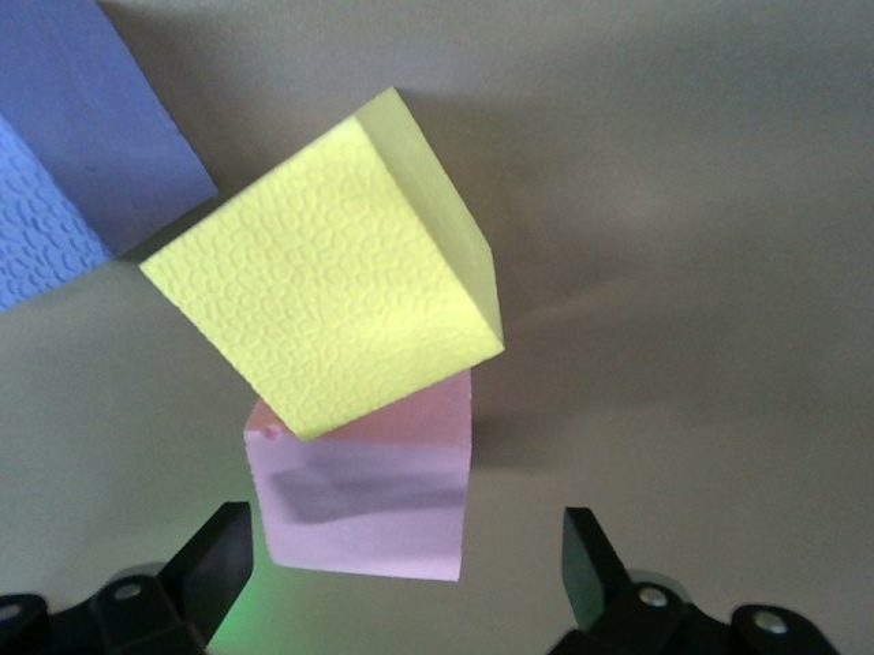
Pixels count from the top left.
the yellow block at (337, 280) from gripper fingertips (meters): 0.09
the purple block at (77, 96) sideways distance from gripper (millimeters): 76 left
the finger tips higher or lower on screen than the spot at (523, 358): lower
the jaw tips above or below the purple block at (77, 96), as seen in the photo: below
